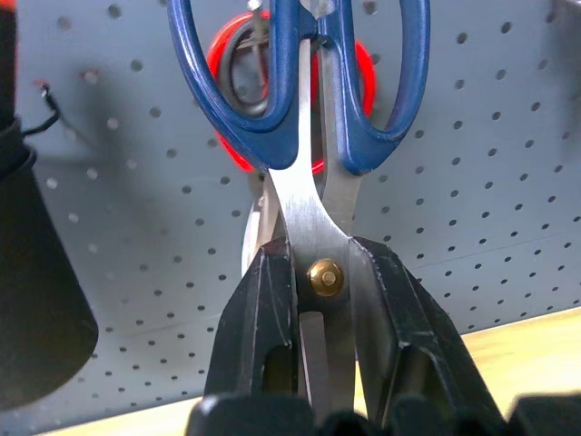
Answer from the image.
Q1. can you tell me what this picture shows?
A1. a black gripper is around a pair of blue-handled scissors in front of a gray perforated panel, with some red-handled items behind and a dark cylinder-like object on the left.

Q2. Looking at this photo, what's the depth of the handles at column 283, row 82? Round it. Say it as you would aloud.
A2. Nine centimetres.

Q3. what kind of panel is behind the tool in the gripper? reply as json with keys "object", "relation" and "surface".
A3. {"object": "scissors", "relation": "in front of", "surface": "gray pegboard"}

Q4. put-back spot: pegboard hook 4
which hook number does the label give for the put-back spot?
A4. hook 4

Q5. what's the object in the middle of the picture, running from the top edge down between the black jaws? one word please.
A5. scissors

